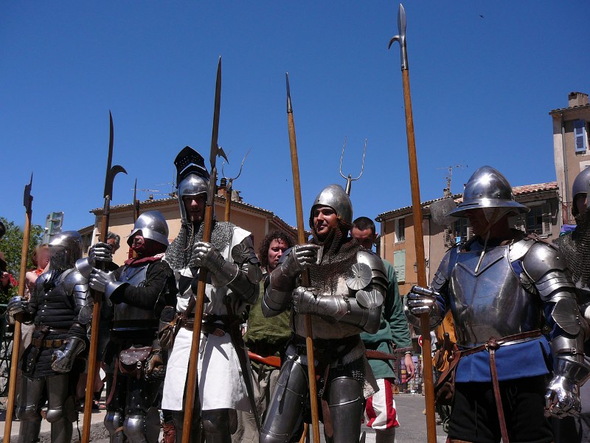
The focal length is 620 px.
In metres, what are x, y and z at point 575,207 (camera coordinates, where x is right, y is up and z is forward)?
(2.07, 0.10, 4.58)

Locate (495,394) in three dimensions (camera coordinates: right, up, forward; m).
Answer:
(1.11, -0.95, 3.42)

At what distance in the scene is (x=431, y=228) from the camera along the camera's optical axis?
34.6m

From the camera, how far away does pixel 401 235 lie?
3688 centimetres

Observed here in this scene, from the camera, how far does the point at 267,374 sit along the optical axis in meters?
6.06

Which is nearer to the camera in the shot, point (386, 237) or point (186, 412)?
point (186, 412)

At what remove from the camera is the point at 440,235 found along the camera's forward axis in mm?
34156

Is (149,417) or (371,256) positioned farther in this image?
(149,417)

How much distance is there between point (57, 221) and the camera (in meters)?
9.59

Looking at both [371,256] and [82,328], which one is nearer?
[371,256]

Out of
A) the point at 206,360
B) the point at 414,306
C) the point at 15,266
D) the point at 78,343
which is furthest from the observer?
the point at 15,266

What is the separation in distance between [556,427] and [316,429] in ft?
5.34

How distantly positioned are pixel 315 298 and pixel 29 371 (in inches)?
130

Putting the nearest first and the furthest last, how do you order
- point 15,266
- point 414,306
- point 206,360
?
point 414,306 → point 206,360 → point 15,266

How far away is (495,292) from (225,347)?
6.38 ft

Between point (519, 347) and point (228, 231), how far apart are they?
2.26 m

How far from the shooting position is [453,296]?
12.5 ft

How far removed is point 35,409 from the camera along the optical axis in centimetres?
562

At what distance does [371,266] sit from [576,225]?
1715mm

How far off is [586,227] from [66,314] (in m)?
4.60

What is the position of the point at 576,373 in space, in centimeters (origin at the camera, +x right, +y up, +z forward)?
(148, -80, 326)

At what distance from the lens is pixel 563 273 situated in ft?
11.3

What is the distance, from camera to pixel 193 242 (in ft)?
16.1
